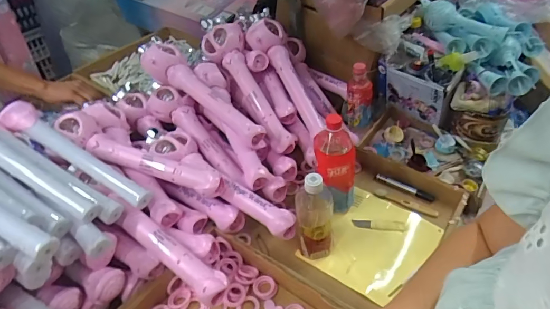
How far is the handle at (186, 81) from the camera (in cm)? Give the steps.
Endpoints: (147, 48), (259, 142)
Real size ~ 31.0 cm
Apparent size = sqrt((259 - 147)**2 + (142 - 48)**2) = 146 px
Focal length ~ 390 px
Depth = focal length * real size / apparent size = 390 * 31.0 / 146 = 82.8 cm
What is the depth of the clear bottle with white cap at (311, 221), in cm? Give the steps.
Endpoints: (310, 172), (317, 259)
Real size ~ 15.4 cm
Apparent size = sqrt((317 - 310)**2 + (259 - 172)**2) = 87 px
Depth = focal length * real size / apparent size = 390 * 15.4 / 87 = 69.0 cm
